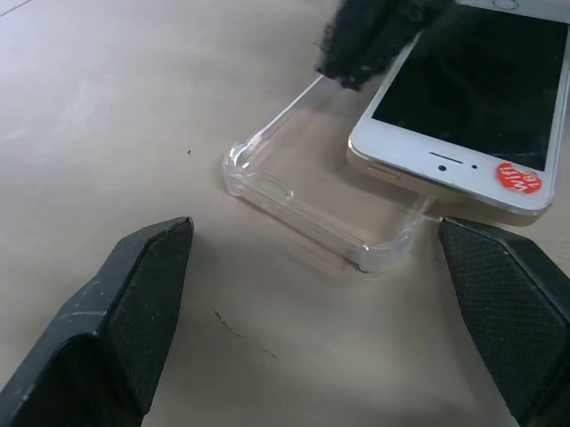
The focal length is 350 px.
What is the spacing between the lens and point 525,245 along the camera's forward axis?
0.07 metres

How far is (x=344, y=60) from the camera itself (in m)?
0.11

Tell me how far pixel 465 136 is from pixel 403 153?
0.069ft

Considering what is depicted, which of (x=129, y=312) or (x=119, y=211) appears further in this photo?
(x=119, y=211)

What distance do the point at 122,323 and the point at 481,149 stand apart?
4.00 inches

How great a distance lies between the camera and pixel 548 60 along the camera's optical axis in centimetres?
12.2

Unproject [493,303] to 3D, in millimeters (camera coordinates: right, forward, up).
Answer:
(43, 72, -18)

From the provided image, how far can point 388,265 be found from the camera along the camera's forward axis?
0.317 feet

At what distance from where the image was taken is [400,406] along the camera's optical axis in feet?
0.26

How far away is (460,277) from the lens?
83 millimetres

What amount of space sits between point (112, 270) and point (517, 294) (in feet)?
0.25

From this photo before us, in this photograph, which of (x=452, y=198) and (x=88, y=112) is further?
(x=88, y=112)

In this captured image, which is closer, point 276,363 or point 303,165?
point 276,363

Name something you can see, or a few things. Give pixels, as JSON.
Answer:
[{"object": "clear plastic phone case", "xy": [312, 195]}]

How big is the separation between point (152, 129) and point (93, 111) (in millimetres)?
28

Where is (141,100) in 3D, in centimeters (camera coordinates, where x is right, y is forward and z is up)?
(-5.6, 13.6, 4.5)

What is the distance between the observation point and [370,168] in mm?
101

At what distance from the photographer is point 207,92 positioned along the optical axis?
13.6 centimetres
